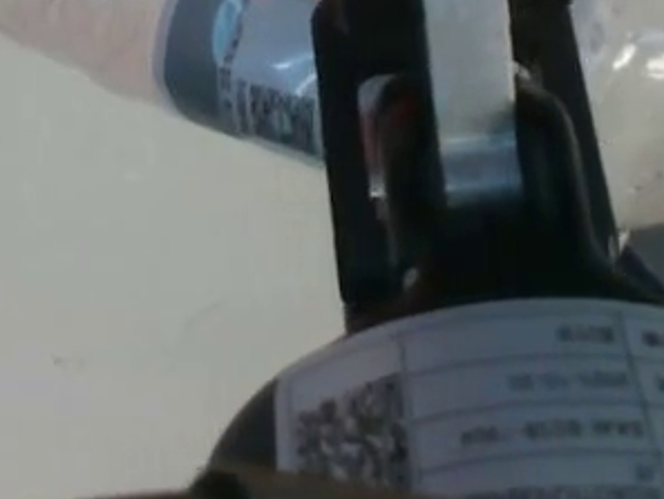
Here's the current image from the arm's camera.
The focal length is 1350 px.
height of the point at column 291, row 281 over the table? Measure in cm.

0.0

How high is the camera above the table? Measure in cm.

43.2

